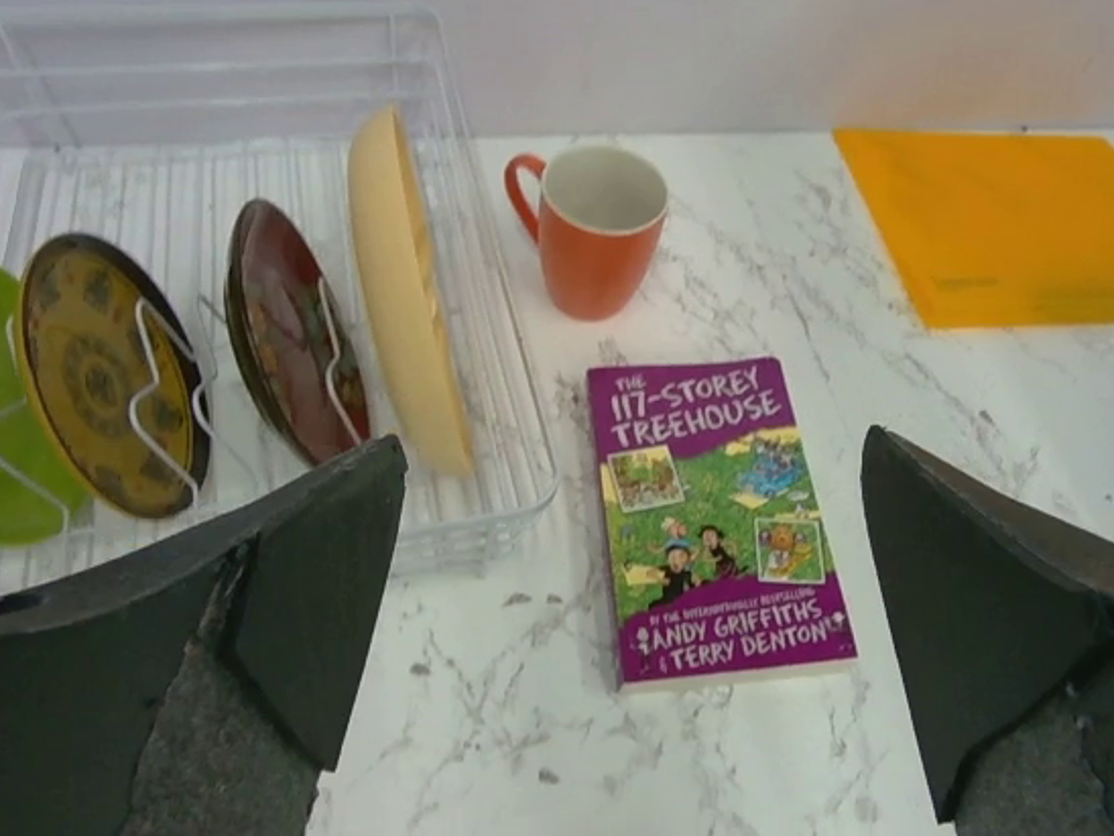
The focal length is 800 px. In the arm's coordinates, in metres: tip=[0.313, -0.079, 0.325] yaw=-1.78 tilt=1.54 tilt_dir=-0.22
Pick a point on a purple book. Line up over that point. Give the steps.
Purple book: at (718, 517)
Where the gripper would land: (541, 771)
Error right in the image ≈ 0.093 m
Error up in the image ≈ 0.132 m
Image right, in the arm's axes = (cos(yaw), sin(yaw)) = (cos(-1.78), sin(-1.78)) = (-0.208, -0.978)
Image up, in the arm's axes = (-sin(yaw), cos(yaw)) = (0.978, -0.208)
Move = error right · image right + error up · image up = 0.093 · (-0.208, -0.978) + 0.132 · (0.978, -0.208) = (0.110, -0.118) m
New position = tip + move = (0.313, -0.079) + (0.110, -0.118) = (0.423, -0.197) m
Length of the move = √(0.110² + (-0.118)²) = 0.161 m
Lined up already (within 0.02 m)? 0.161 ≥ 0.02, so no
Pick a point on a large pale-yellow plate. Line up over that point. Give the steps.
Large pale-yellow plate: at (409, 300)
Where the gripper would land: (541, 771)
Error right in the image ≈ -0.075 m
Error up in the image ≈ 0.147 m
Image right, in the arm's axes = (cos(yaw), sin(yaw)) = (cos(-1.78), sin(-1.78)) = (-0.208, -0.978)
Image up, in the arm's axes = (-sin(yaw), cos(yaw)) = (0.978, -0.208)
Move = error right · image right + error up · image up = -0.075 · (-0.208, -0.978) + 0.147 · (0.978, -0.208) = (0.159, 0.043) m
New position = tip + move = (0.313, -0.079) + (0.159, 0.043) = (0.472, -0.036) m
Length of the move = √(0.159² + 0.043²) = 0.165 m
Lined up already (within 0.02 m)? 0.165 ≥ 0.02, so no
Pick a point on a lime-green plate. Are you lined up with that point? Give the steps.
Lime-green plate: at (7, 428)
Where the gripper would land: (541, 771)
Error right in the image ≈ -0.264 m
Error up in the image ≈ 0.122 m
Image right, in the arm's axes = (cos(yaw), sin(yaw)) = (cos(-1.78), sin(-1.78)) = (-0.208, -0.978)
Image up, in the arm's axes = (-sin(yaw), cos(yaw)) = (0.978, -0.208)
Move = error right · image right + error up · image up = -0.264 · (-0.208, -0.978) + 0.122 · (0.978, -0.208) = (0.174, 0.233) m
New position = tip + move = (0.313, -0.079) + (0.174, 0.233) = (0.487, 0.154) m
Length of the move = √(0.174² + 0.233²) = 0.291 m
Lined up (within 0.02 m)? 0.291 ≥ 0.02, so no
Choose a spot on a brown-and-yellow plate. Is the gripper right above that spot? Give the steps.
Brown-and-yellow plate: at (104, 371)
Where the gripper would land: (541, 771)
Error right in the image ≈ -0.239 m
Error up in the image ≈ 0.164 m
Image right, in the arm's axes = (cos(yaw), sin(yaw)) = (cos(-1.78), sin(-1.78)) = (-0.208, -0.978)
Image up, in the arm's axes = (-sin(yaw), cos(yaw)) = (0.978, -0.208)
Move = error right · image right + error up · image up = -0.239 · (-0.208, -0.978) + 0.164 · (0.978, -0.208) = (0.210, 0.200) m
New position = tip + move = (0.313, -0.079) + (0.210, 0.200) = (0.523, 0.121) m
Length of the move = √(0.210² + 0.200²) = 0.290 m
Lined up (within 0.02 m)? 0.290 ≥ 0.02, so no
